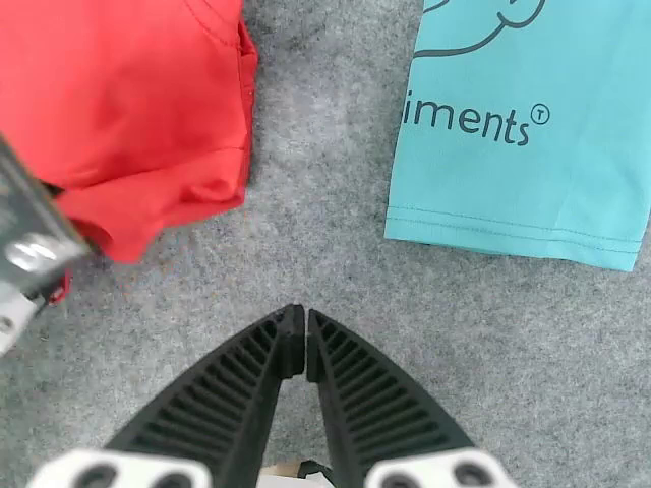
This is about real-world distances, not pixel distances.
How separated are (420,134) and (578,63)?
9.1 cm

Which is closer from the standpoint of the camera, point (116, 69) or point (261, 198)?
point (116, 69)

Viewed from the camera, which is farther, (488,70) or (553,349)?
(553,349)

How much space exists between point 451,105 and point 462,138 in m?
0.02

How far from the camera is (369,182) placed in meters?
0.27

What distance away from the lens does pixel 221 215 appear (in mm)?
265

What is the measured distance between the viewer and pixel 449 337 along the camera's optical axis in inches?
10.88

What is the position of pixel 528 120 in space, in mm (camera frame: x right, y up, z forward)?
(103, 66, 246)

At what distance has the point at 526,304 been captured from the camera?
276mm

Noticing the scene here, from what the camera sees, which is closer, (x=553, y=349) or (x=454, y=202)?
(x=454, y=202)

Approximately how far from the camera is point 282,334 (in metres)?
0.12

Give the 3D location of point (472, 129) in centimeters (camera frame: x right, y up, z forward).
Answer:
(7.3, 6.1, 24.4)

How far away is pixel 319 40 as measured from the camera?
0.26 m

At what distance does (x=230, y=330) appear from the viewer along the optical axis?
27.1 centimetres

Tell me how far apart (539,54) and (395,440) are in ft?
0.75

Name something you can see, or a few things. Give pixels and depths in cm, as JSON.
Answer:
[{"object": "teal shirt", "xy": [529, 131], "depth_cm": 24.6}]

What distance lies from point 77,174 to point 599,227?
10.78 inches

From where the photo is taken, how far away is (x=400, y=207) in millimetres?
245
